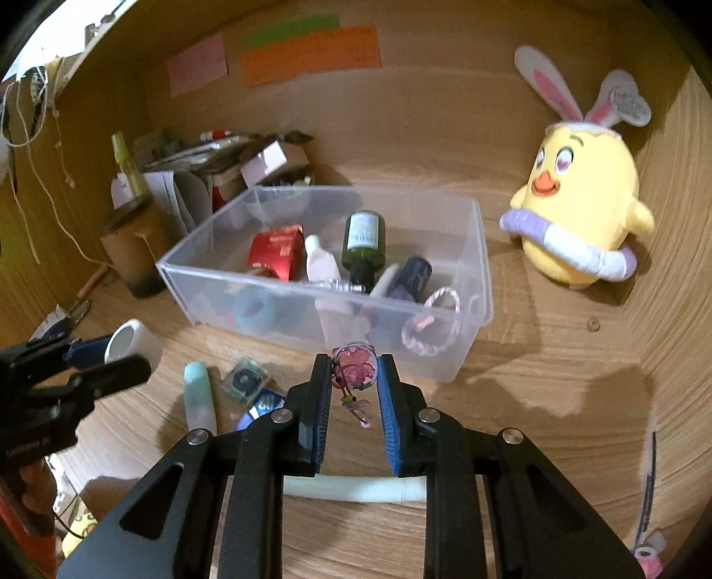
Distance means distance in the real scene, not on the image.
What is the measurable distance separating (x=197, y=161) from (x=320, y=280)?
21.8 cm

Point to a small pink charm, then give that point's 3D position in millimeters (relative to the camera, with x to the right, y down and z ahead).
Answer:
(354, 368), at (2, 35, 129)

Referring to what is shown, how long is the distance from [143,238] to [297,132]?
0.785 feet

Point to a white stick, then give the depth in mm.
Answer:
(352, 488), 125 mm

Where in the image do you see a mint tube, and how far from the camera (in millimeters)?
(199, 401), 170 millimeters

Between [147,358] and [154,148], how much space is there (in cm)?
45.6

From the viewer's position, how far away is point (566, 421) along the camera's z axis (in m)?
0.14

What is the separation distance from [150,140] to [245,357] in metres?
0.46

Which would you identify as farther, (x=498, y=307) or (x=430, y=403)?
(x=498, y=307)

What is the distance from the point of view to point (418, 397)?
0.09 meters

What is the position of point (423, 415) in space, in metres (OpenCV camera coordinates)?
(0.023, 0.038, 0.078)

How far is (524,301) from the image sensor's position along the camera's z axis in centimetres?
23.1

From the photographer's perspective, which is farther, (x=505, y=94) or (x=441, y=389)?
(x=505, y=94)

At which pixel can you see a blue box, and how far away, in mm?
[263,403], 175 mm

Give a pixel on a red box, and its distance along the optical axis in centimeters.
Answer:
[276,252], 28.2 centimeters

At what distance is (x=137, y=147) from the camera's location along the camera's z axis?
1.021ft

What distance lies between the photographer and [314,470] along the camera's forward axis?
0.07m

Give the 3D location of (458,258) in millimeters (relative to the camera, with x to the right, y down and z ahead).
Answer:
(117, -40, 283)

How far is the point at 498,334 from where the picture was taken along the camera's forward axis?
208mm

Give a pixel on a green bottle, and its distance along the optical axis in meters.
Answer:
[364, 238], 0.245 meters

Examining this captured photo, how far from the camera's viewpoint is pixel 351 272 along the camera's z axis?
0.813 ft

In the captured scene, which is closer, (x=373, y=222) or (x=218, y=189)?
(x=373, y=222)

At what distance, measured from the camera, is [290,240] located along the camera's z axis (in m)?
0.29
